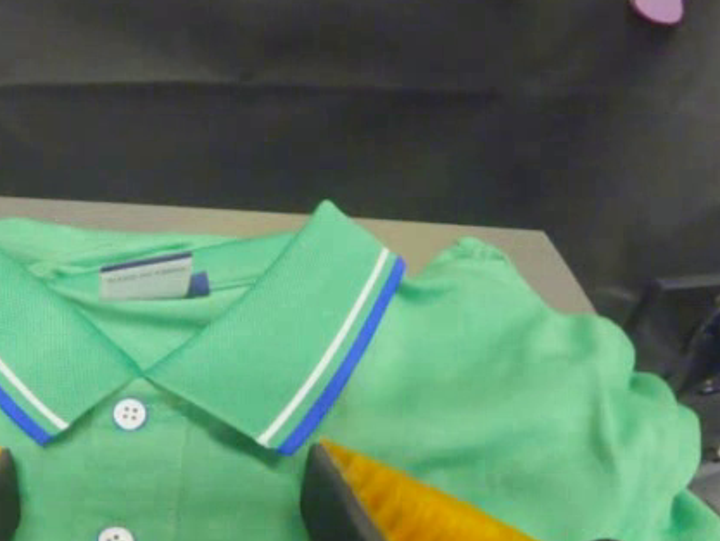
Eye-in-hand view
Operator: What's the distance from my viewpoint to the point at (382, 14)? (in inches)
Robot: roughly 19.8 in
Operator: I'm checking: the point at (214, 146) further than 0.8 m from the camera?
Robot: nope
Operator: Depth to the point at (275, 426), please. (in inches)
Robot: roughly 6.0 in
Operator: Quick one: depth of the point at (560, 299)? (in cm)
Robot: roughly 25.5 cm
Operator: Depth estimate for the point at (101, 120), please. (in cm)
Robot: roughly 50.6 cm
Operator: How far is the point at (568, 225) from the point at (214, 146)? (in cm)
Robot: roughly 53.8 cm
